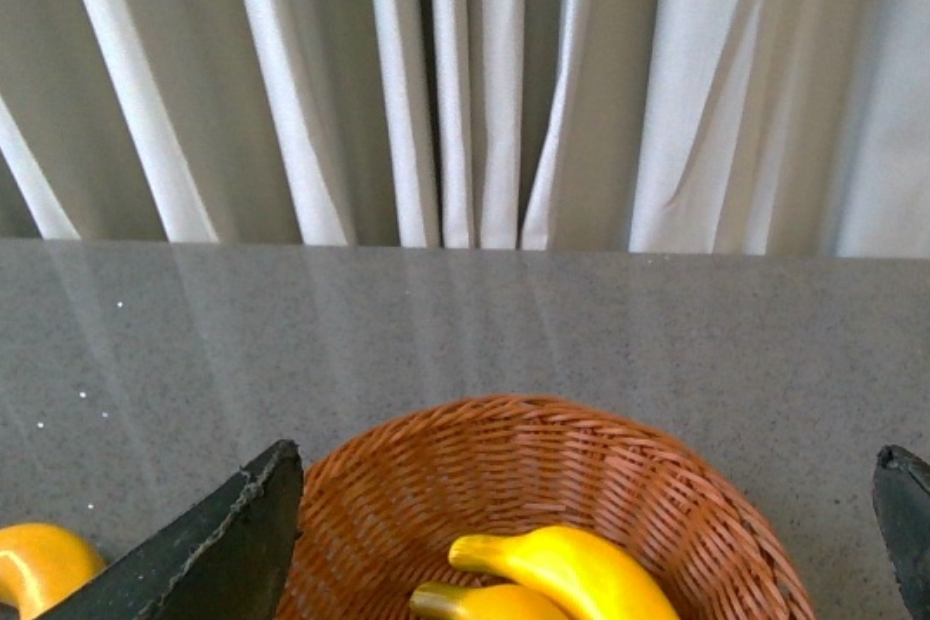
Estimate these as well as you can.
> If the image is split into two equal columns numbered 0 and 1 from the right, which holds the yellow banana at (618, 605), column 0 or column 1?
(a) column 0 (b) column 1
a
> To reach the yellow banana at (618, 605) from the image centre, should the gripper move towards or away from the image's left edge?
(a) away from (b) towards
a
